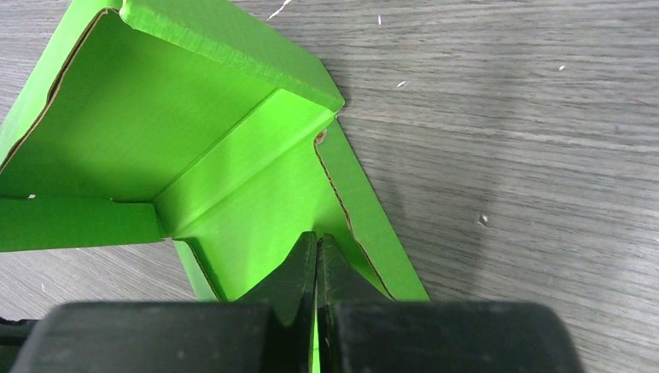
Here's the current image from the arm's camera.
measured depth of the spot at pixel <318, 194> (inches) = 5.4
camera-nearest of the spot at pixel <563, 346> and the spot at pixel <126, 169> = spot at pixel <563, 346>
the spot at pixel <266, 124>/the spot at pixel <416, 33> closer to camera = spot at pixel <416, 33>
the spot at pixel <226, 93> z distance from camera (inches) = 5.1
